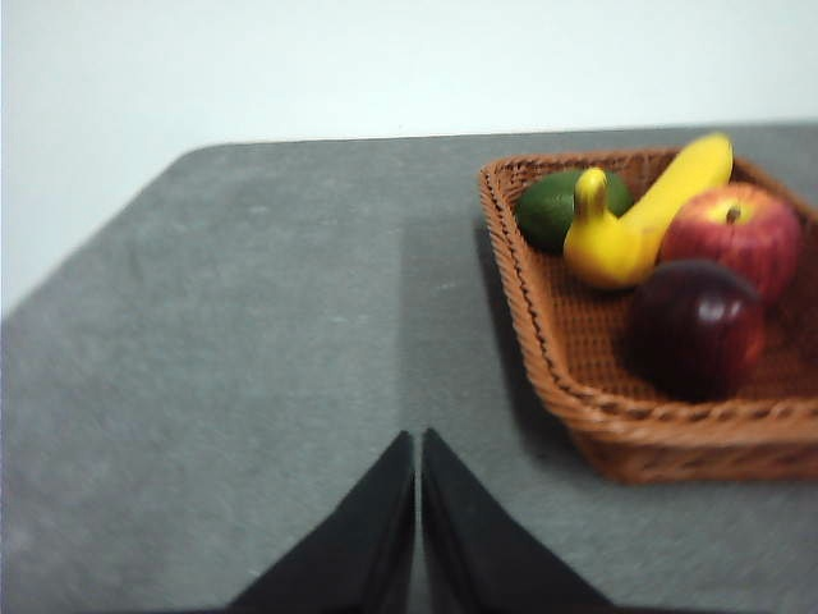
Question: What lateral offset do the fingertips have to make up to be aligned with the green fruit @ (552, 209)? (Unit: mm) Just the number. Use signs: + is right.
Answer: +90

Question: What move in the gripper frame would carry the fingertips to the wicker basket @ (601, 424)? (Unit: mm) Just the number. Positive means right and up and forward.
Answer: +65, -41, +76

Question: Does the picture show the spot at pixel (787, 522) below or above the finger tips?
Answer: below

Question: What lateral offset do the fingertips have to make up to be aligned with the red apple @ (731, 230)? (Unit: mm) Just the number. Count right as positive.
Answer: +163

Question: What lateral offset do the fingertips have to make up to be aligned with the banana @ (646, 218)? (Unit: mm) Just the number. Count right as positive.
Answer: +139

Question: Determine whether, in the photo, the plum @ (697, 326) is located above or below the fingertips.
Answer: above

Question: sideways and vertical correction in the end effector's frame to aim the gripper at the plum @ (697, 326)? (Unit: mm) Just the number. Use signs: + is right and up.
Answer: +125, -29

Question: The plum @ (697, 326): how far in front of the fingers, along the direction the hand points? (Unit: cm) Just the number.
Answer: 13.9

